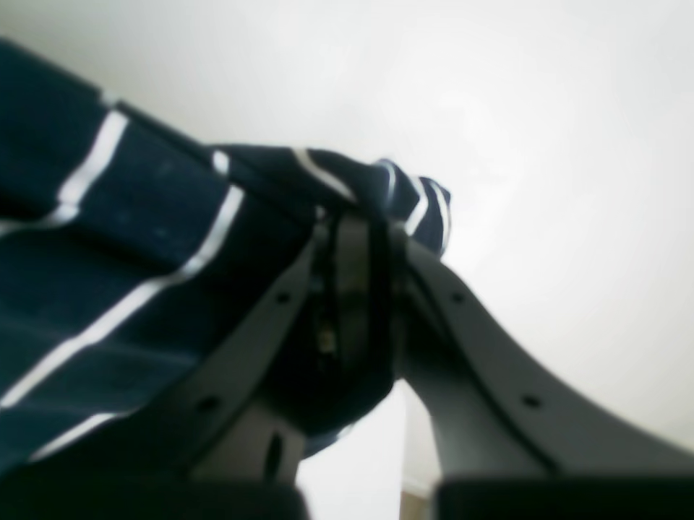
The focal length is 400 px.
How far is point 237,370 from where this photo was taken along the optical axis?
0.066m

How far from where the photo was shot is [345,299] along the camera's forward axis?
0.319 ft

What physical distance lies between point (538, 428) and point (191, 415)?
0.156 ft

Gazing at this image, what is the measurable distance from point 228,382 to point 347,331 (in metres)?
0.039

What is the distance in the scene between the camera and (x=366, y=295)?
99 mm

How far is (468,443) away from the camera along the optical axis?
6.8cm

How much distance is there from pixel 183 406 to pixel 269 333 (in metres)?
0.021

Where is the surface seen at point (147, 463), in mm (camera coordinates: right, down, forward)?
(-24, 24, 49)

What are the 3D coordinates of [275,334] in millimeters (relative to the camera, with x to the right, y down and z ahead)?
(-13, 14, 75)

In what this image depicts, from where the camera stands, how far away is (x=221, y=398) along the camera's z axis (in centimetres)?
6.0

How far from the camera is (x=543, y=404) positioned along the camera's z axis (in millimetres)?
56

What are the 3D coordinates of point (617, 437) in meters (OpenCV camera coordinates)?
(0.036, 0.023, 0.050)

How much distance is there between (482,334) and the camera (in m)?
0.073

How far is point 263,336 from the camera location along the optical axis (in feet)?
0.245

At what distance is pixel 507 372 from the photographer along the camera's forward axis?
0.205 feet
